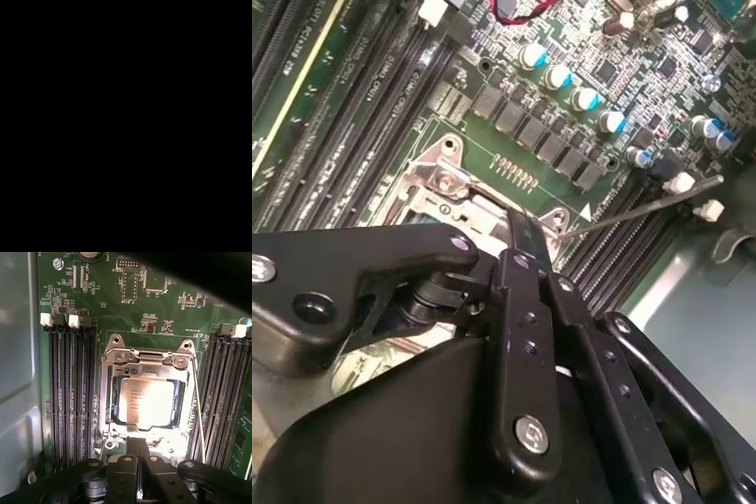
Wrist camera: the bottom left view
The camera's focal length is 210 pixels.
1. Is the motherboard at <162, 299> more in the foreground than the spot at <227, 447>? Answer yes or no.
Yes
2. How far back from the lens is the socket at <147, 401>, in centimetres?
16.7 cm
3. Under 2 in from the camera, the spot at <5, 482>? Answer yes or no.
No
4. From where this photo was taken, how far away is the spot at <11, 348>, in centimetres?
13.6 cm
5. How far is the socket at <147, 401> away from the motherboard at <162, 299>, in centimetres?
7.8 cm
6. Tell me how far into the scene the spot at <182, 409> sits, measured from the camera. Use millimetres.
173 mm
